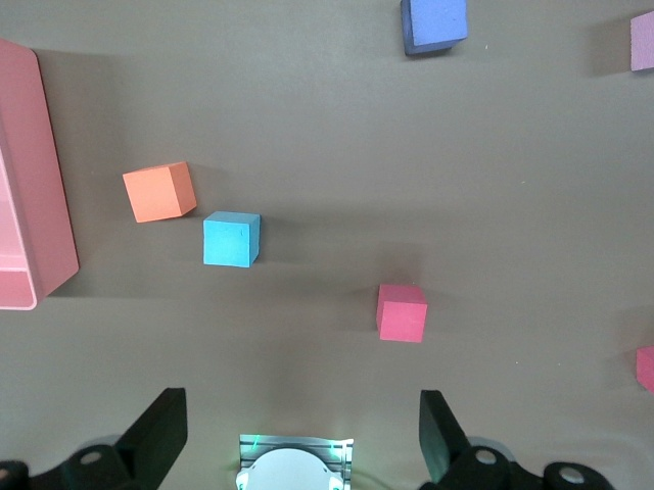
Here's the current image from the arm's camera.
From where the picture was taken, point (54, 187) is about 52.7 cm away.
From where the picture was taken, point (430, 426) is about 13.3 cm away.
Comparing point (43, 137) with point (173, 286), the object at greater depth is point (173, 286).
